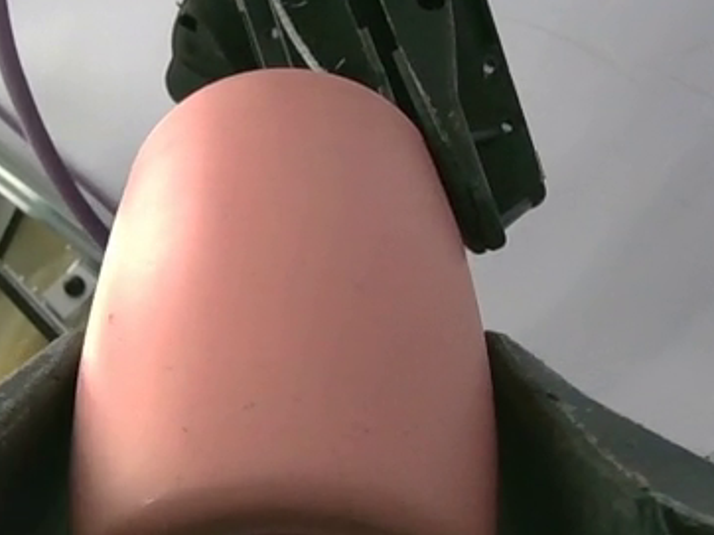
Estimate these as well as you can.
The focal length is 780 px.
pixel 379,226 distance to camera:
5 inches
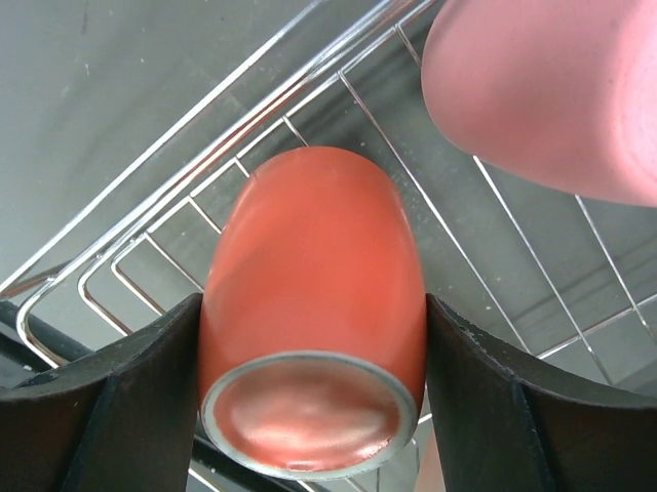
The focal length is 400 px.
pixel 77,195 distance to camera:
8 inches
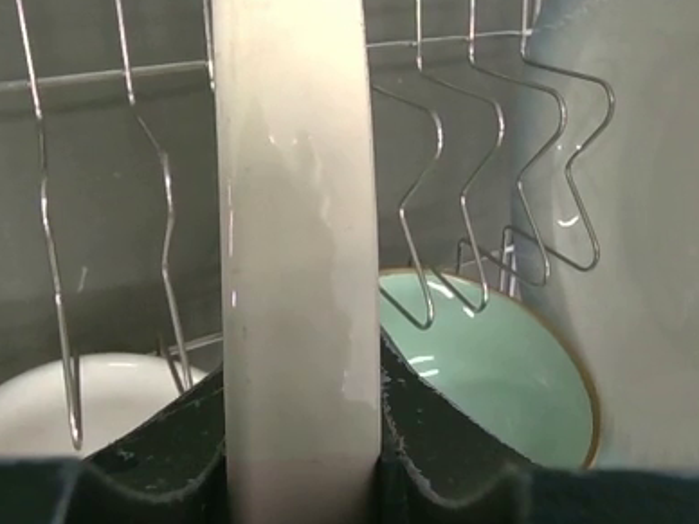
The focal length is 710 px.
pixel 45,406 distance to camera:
9 inches
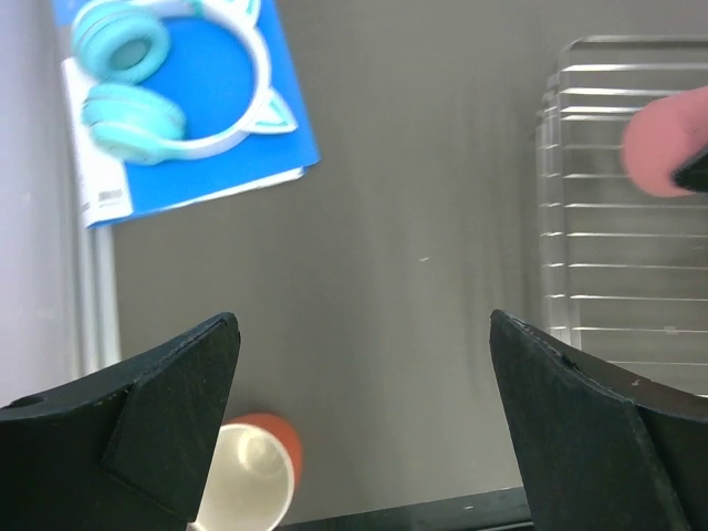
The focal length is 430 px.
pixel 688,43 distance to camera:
18 inches
